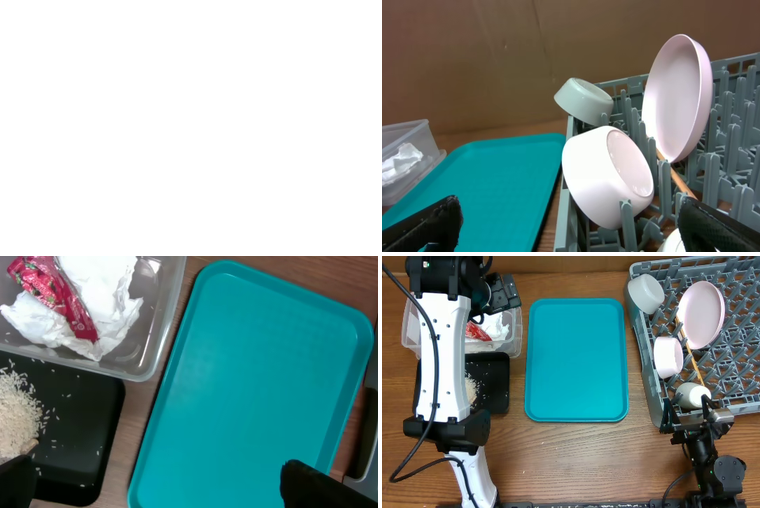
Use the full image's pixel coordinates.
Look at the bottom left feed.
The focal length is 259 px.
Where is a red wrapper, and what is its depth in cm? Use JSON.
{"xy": [51, 290], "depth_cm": 33.1}
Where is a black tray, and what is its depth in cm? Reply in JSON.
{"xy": [83, 432], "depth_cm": 37.4}
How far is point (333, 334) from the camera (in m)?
0.41
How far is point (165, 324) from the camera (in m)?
0.28
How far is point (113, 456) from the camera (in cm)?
38.3
